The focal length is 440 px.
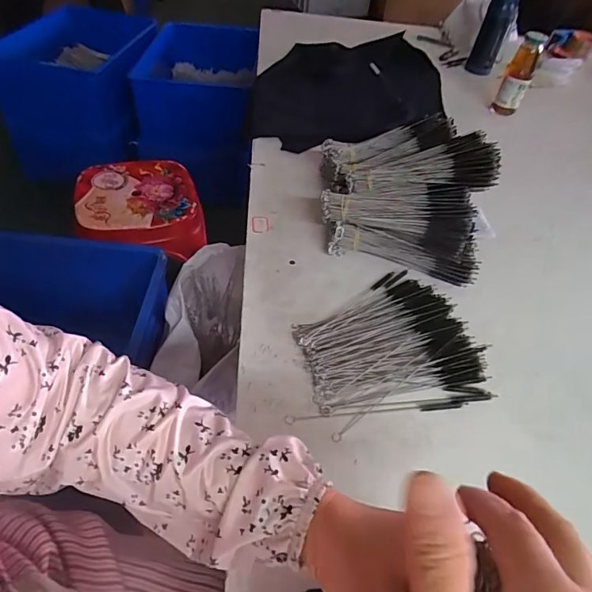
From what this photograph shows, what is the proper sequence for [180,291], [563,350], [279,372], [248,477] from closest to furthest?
1. [248,477]
2. [279,372]
3. [563,350]
4. [180,291]

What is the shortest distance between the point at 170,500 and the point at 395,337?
0.321m

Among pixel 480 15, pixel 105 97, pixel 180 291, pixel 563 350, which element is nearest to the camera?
pixel 563 350

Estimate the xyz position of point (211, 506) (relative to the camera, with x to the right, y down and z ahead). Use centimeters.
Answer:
(-5.3, 13.2, 27.9)

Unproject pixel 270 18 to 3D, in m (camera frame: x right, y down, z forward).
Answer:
(-0.082, -0.895, 1.404)

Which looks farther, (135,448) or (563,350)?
(563,350)

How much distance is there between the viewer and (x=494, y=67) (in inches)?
45.33

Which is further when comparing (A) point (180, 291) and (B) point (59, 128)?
(B) point (59, 128)

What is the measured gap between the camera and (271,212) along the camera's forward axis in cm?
69.9

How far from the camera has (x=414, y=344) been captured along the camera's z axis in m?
0.520

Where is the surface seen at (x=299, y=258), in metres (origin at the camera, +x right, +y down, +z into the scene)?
(0.004, -0.053, 0.627)

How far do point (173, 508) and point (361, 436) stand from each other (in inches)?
8.67

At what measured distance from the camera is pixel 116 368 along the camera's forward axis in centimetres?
30.5

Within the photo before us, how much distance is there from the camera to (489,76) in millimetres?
1167

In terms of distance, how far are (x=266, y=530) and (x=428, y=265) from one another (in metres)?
0.444

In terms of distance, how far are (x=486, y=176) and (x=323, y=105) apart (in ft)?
2.287

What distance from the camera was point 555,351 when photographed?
1.825ft

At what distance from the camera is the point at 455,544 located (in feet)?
0.517

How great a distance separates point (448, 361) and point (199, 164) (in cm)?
138.7

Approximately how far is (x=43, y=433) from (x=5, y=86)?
1.761 m

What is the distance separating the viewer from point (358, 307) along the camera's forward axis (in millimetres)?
564

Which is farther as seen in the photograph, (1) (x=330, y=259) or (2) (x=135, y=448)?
(1) (x=330, y=259)

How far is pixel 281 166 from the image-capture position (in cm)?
79.8
